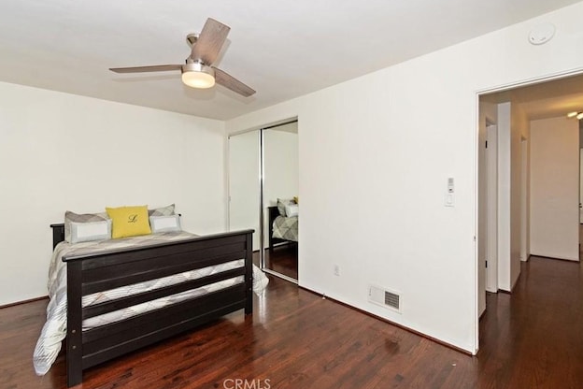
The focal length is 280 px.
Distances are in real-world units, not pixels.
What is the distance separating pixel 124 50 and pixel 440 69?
2691 mm

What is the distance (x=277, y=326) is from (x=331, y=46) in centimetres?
256

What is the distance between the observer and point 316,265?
11.6 feet

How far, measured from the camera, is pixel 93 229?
10.7ft

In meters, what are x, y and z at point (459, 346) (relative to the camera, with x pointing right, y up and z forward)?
(1.38, -1.25, 2.29)

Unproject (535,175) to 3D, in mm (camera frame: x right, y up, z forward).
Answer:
(4474, 350, 5092)

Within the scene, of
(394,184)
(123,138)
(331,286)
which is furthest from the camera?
(123,138)

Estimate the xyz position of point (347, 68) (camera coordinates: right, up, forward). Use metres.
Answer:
(0.55, 1.25, 2.76)

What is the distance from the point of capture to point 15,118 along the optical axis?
127 inches

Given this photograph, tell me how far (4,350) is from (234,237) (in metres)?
2.03

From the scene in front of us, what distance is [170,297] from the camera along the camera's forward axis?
2346 mm

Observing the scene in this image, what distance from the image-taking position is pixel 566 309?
115 inches

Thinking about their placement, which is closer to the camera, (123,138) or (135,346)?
(135,346)

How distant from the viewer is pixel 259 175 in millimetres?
4596

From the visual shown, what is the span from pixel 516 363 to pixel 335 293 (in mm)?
1664

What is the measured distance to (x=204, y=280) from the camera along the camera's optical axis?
2.54 metres

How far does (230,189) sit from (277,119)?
1698 mm

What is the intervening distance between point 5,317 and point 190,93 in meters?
3.12

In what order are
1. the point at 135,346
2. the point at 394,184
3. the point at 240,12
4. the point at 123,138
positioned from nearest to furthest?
the point at 240,12 → the point at 135,346 → the point at 394,184 → the point at 123,138

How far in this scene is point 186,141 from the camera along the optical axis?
4.58m

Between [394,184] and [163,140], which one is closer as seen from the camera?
[394,184]

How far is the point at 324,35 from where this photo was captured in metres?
2.12

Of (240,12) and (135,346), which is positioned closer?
(240,12)
